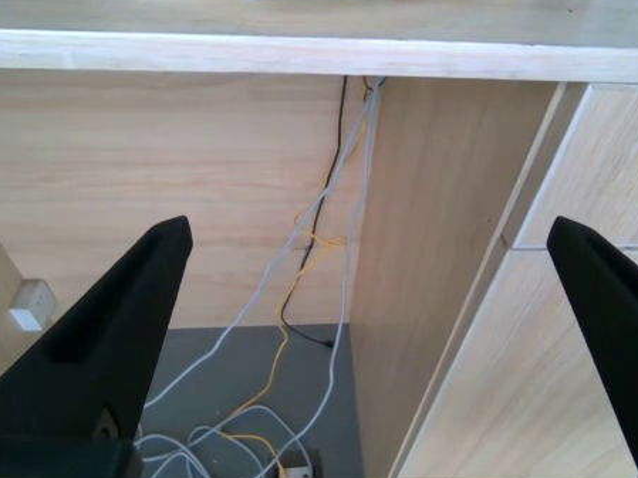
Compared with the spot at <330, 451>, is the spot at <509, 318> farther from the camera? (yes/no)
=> No
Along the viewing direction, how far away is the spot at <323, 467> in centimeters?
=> 95.0 centimetres
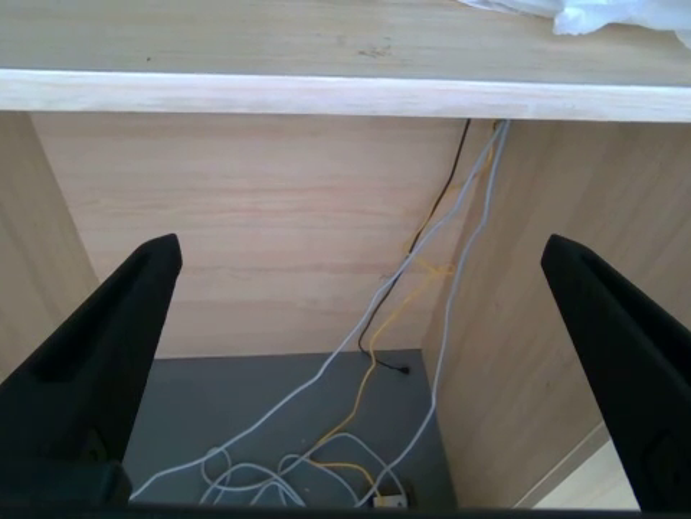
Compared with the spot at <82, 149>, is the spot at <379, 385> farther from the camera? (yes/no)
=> Yes
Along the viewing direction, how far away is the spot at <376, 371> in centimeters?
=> 112.5 centimetres
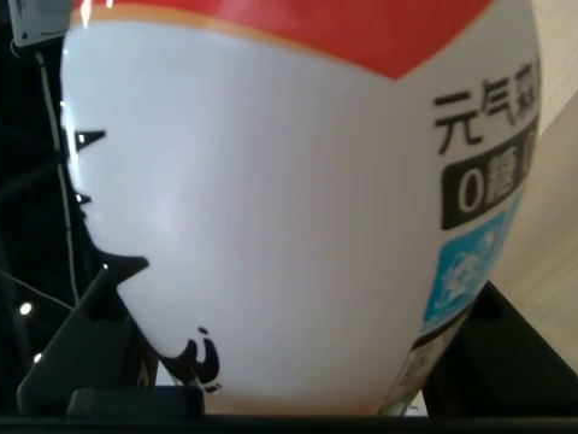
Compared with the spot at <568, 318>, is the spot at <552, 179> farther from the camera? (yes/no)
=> Yes
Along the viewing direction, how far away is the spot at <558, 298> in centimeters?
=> 26.3 centimetres
